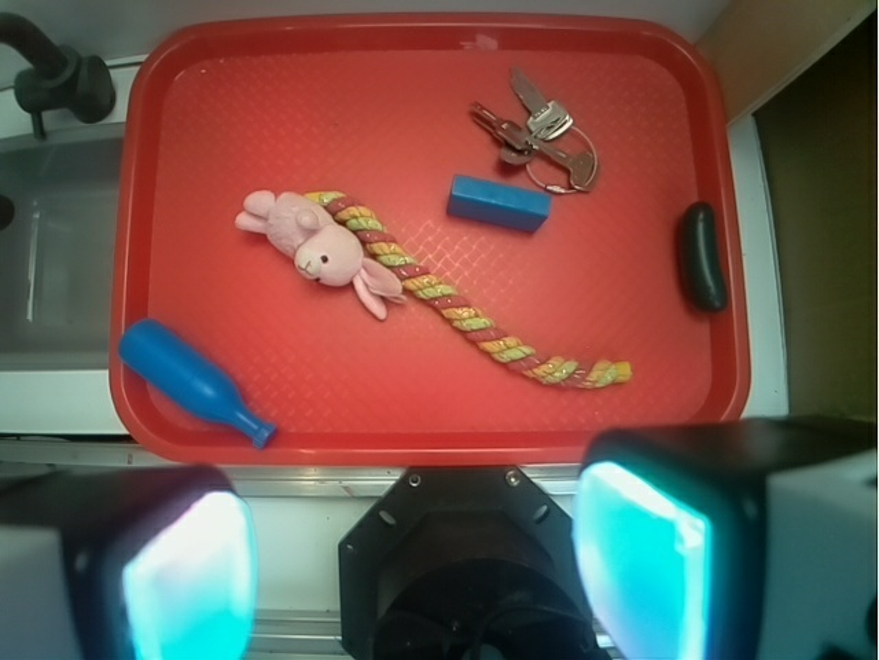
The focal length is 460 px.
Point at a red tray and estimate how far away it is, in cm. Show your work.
Pixel: (411, 439)
Endpoints: (117, 239), (738, 239)
Size in the image = 738 − 117 = 621 px
Real size ≈ 40.2 cm
Depth = focal length × real size / size in the image = 460 × 40.2 / 621 = 29.8 cm
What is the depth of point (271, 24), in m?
0.29
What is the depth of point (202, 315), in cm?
28.9
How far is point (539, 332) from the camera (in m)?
0.29
